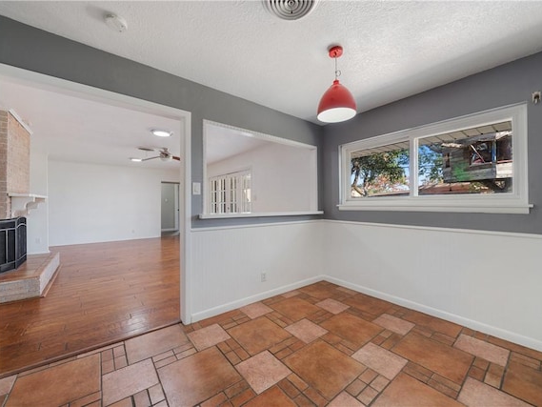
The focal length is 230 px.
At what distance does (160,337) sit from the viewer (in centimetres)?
210

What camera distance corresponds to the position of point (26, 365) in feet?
5.61

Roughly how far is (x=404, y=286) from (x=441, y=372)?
112cm

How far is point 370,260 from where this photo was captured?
3043 millimetres

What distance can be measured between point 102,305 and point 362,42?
3.83 metres

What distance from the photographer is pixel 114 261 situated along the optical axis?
190 inches

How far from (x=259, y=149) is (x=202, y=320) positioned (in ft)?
12.0

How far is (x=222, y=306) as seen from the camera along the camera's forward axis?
8.47 feet

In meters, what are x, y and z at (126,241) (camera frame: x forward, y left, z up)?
(7.42, 4.70, -1.23)

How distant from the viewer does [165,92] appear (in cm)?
223

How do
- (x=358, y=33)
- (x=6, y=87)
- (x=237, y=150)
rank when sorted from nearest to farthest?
(x=358, y=33) < (x=6, y=87) < (x=237, y=150)

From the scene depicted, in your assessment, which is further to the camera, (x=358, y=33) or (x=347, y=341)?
(x=347, y=341)

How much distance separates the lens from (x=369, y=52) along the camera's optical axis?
194cm

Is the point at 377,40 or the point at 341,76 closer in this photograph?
the point at 377,40

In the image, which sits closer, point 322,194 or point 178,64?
point 178,64

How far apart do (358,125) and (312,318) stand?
258cm

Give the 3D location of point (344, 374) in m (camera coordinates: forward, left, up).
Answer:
(1.66, -0.53, -1.23)

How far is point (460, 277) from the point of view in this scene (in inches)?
91.1

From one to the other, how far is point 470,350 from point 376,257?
1.22 meters

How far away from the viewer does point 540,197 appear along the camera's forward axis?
1923mm

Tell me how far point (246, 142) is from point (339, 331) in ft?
12.1

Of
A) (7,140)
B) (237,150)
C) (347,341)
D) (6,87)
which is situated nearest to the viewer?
(347,341)

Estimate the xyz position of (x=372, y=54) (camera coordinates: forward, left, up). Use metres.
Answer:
(1.97, -0.87, 1.27)
